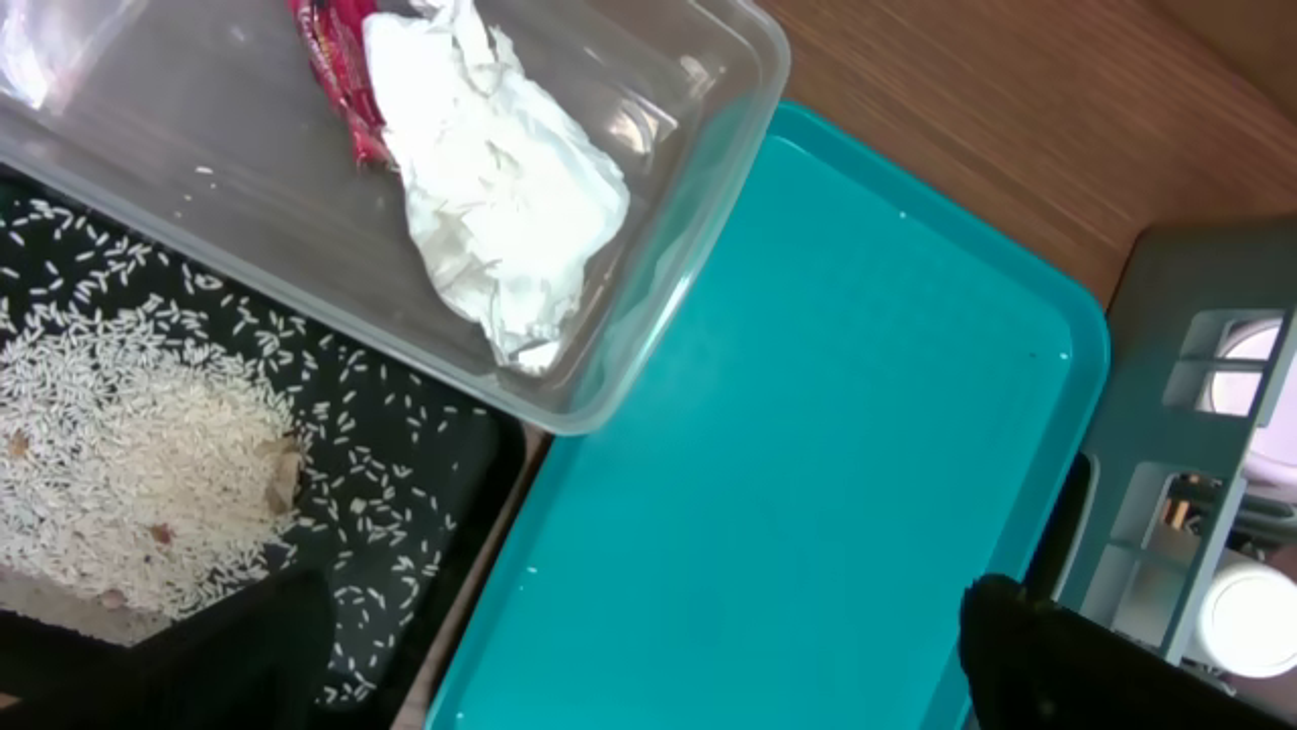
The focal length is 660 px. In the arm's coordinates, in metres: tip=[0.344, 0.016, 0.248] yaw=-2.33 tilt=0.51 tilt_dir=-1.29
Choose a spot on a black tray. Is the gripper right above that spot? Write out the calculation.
Black tray: pixel (467, 457)
Going straight down, the gripper lands at: (517, 421)
Offset right in the image ≈ -0.025 m
Offset up in the image ≈ -0.018 m
Image right, in the arm's axes = (cos(yaw), sin(yaw)) = (cos(-2.33), sin(-2.33)) = (-0.688, -0.725)
Image up, in the arm's axes = (-sin(yaw), cos(yaw)) = (0.725, -0.688)
Move = offset right × image right + offset up × image up = -0.025 × (-0.688, -0.725) + (-0.018) × (0.725, -0.688) = (0.004, 0.031) m
Target = tip + move = (0.344, 0.016) + (0.004, 0.031) = (0.348, 0.047) m
Length of the move = √(0.004² + 0.031²) = 0.031 m
Lined up (within 0.02 m)? 0.031 ≥ 0.02, so no
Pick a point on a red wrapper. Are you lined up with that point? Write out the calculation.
Red wrapper: pixel (345, 53)
Going straight down, the gripper lands at: (517, 421)
Offset right in the image ≈ -0.075 m
Offset up in the image ≈ 0.160 m
Image right, in the arm's axes = (cos(yaw), sin(yaw)) = (cos(-2.33), sin(-2.33)) = (-0.688, -0.725)
Image up, in the arm's axes = (-sin(yaw), cos(yaw)) = (0.725, -0.688)
Move = offset right × image right + offset up × image up = -0.075 × (-0.688, -0.725) + 0.160 × (0.725, -0.688) = (0.168, -0.056) m
Target = tip + move = (0.344, 0.016) + (0.168, -0.056) = (0.512, -0.040) m
Length of the move = √(0.168² + (-0.056)²) = 0.177 m
Lined up (within 0.02 m)? 0.177 ≥ 0.02, so no
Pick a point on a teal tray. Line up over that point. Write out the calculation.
Teal tray: pixel (758, 536)
Going straight down, the gripper lands at: (517, 421)
Offset right in the image ≈ 0.137 m
Offset up in the image ≈ -0.069 m
Image right, in the arm's axes = (cos(yaw), sin(yaw)) = (cos(-2.33), sin(-2.33)) = (-0.688, -0.725)
Image up, in the arm's axes = (-sin(yaw), cos(yaw)) = (0.725, -0.688)
Move = offset right × image right + offset up × image up = 0.137 × (-0.688, -0.725) + (-0.069) × (0.725, -0.688) = (-0.144, -0.052) m
Target = tip + move = (0.344, 0.016) + (-0.144, -0.052) = (0.200, -0.036) m
Length of the move = √((-0.144)² + (-0.052)²) = 0.153 m
Lined up before the move (within 0.02 m)? 0.153 ≥ 0.02, so no
